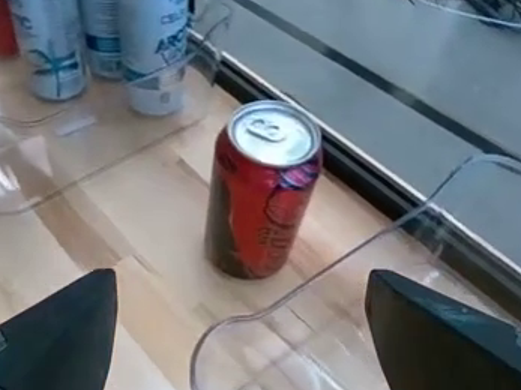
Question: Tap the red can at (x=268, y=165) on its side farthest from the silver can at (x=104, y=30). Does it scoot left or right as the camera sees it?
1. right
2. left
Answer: 2

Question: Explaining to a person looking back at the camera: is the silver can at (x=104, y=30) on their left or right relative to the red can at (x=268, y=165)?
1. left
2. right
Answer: 2

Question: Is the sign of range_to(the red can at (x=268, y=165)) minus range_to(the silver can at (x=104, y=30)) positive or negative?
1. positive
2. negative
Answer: 2

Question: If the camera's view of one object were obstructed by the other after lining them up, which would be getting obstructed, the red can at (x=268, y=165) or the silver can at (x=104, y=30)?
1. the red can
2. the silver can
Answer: 2

